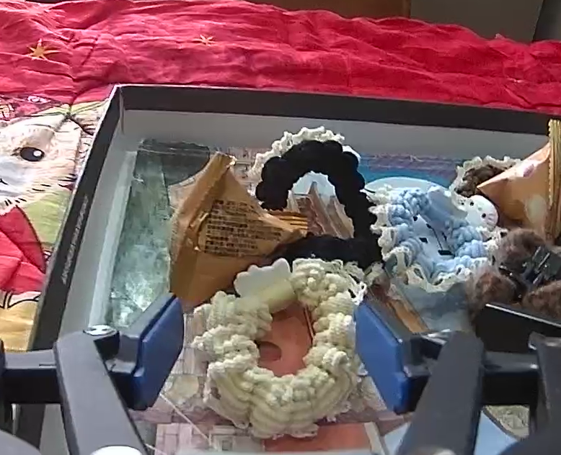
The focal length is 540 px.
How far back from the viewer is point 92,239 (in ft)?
0.679

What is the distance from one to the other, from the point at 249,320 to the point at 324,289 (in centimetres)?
3.2

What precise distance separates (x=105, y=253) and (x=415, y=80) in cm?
28.7

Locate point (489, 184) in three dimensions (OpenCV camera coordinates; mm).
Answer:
(103, -20, 250)

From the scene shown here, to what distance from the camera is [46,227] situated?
0.232m

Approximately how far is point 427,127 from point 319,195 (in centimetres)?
9.9

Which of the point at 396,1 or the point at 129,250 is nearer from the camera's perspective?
the point at 129,250

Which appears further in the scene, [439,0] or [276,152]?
[439,0]

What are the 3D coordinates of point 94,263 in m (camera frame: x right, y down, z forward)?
(-0.073, 0.015, 0.203)

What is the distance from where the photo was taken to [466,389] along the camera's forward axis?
0.081 m

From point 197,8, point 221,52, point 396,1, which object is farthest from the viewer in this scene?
point 396,1

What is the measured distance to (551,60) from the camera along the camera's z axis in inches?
20.08

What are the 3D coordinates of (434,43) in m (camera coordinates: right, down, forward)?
(0.149, -0.175, 0.479)

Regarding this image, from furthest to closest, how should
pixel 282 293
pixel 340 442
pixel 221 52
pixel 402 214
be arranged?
pixel 221 52, pixel 402 214, pixel 282 293, pixel 340 442

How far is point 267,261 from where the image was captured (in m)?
0.204

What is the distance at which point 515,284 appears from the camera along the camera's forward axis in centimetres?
19.3

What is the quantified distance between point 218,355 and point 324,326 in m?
0.040

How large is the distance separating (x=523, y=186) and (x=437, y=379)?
0.176 meters

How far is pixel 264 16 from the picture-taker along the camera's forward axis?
457mm

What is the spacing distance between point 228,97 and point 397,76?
0.584 feet

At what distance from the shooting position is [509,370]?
3.56 inches

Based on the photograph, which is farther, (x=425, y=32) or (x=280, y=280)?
(x=425, y=32)

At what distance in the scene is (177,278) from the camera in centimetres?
19.8
